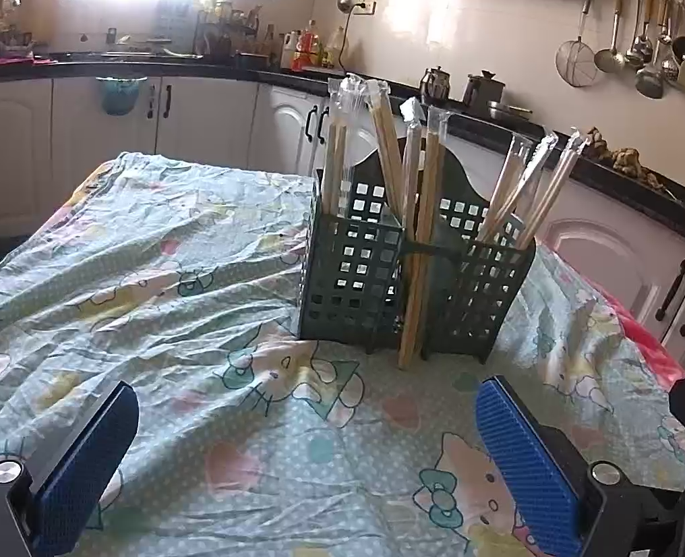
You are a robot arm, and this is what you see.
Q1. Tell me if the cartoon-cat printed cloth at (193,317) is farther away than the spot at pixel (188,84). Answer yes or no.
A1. no

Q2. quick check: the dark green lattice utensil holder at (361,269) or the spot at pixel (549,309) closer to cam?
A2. It's the dark green lattice utensil holder at (361,269).

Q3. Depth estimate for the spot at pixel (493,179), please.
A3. The camera is 87.9 cm from the spot at pixel (493,179).

